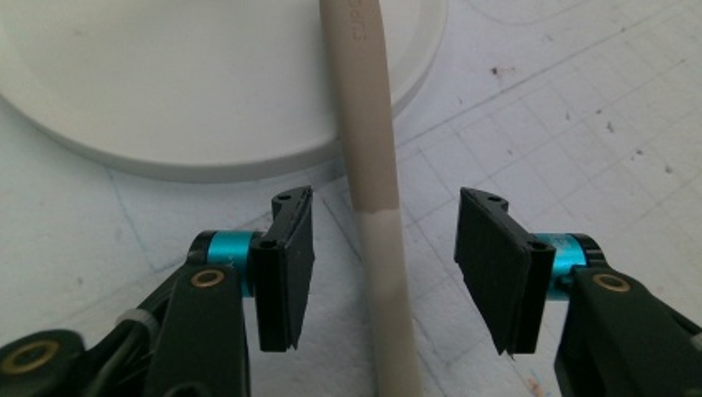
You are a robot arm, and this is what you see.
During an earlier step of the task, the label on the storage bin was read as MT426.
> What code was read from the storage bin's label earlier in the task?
MT426
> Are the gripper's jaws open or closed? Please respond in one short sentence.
The gripper's jaws are open.
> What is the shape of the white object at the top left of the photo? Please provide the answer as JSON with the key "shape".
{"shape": "round"}
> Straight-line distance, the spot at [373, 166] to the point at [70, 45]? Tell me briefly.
It comes to 5.2 inches.
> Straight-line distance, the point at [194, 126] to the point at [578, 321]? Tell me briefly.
Around 5.2 inches, point to point.
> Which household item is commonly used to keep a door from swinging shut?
A doorstop
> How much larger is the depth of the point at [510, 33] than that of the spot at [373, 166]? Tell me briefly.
The point at [510, 33] is farther by 2.3 inches.
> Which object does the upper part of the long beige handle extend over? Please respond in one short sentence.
The upper part of the handle extends over the white disc-like object.
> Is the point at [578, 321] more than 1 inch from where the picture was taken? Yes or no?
yes
